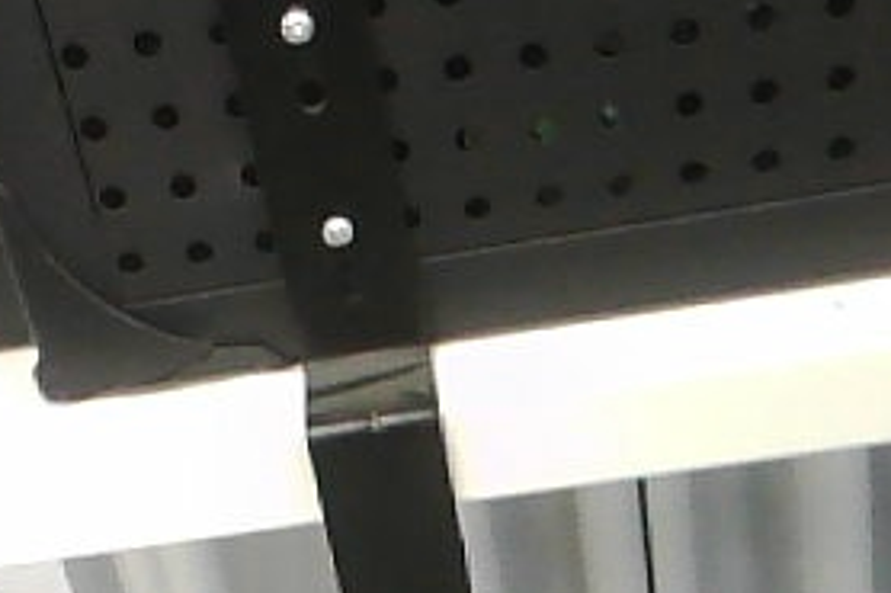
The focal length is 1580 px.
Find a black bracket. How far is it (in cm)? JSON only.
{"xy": [296, 8], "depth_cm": 33.2}
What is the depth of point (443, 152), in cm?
35.3
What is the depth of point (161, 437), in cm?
37.2
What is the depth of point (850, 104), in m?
0.346
